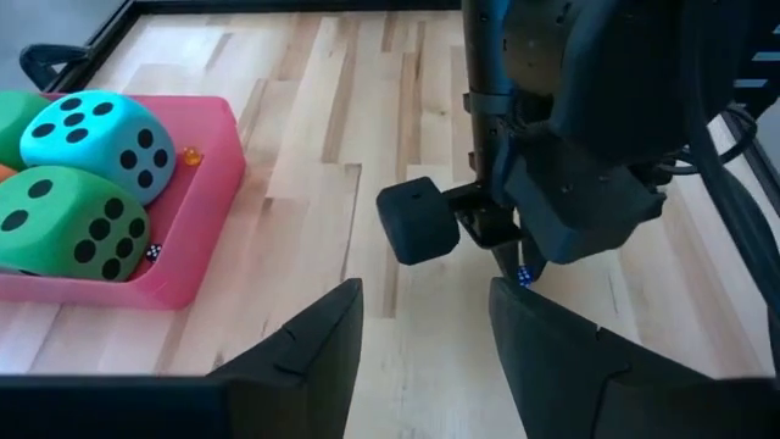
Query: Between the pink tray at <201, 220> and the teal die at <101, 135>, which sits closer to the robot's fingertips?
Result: pink tray
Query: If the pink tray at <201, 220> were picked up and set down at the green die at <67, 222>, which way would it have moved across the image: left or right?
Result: left
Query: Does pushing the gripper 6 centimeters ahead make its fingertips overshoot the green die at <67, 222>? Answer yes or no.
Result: No
